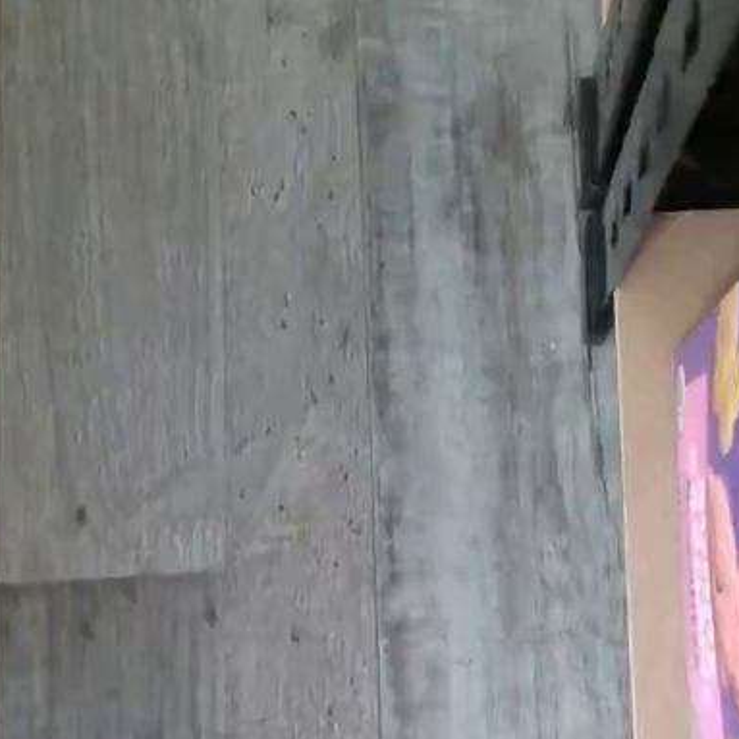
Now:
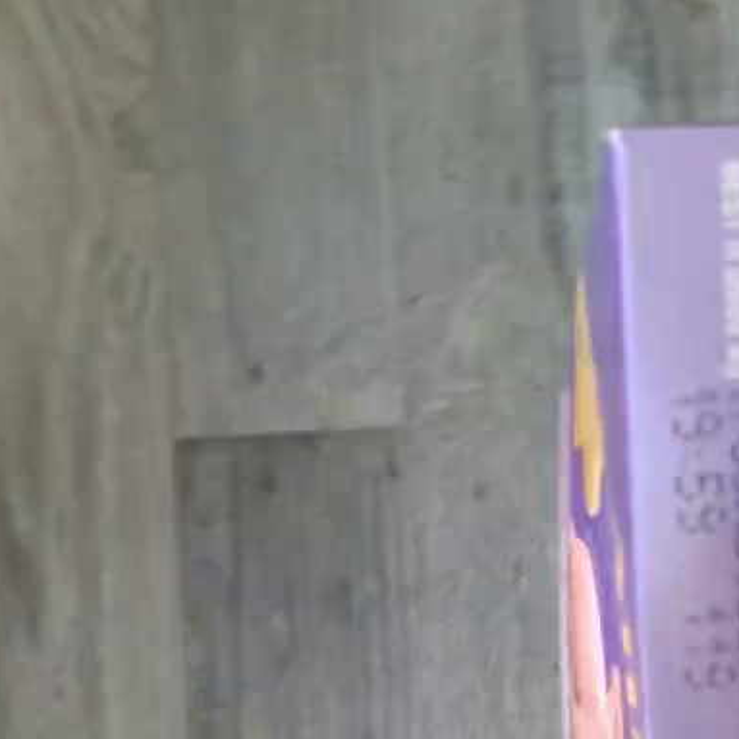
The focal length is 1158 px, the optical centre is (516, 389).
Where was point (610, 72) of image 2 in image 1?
[440, 227]
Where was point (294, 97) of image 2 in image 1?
[133, 249]
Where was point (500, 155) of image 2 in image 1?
[331, 304]
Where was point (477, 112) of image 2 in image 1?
[310, 264]
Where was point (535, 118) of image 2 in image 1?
[366, 270]
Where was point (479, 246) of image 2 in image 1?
[308, 392]
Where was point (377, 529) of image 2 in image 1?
[193, 675]
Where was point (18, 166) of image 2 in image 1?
out of view
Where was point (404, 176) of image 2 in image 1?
[236, 324]
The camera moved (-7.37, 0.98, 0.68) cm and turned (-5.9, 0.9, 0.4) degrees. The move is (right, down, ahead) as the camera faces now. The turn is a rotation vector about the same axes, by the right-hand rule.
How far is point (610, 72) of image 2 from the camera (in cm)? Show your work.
Match in image 1: (440, 227)
Lens distortion: small
Without the rotation = (440, 227) rotated by (5.9, -0.9, -0.4) degrees = (418, 104)
Parallax in x = 418 - 610 = -192 px
Pixels from centre = 418 - 516 = -98 px
Depth = (focal length * move right - pixels from centre * move ahead) / parallax = (1158 * (-7.37) - (-98) * 0.68) / (-192) = (-8534.46 - (-66.64)) / (-192) = -8467.82 / (-192) = 44.1 cm
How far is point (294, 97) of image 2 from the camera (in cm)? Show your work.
Match in image 1: (133, 249)
Lens distortion: small
Without the rotation = (133, 249) rotated by (5.9, -0.9, -0.4) degrees = (104, 128)
Parallax in x = 104 - 294 = -190 px
Pixels from centre = 104 - 516 = -412 px
Depth = (focal length * move right - pixels from centre * move ahead) / parallax = (1158 * (-7.37) - (-412) * 0.68) / (-190) = (-8534.46 - (-280.16)) / (-190) = -8254.3 / (-190) = 43.4 cm
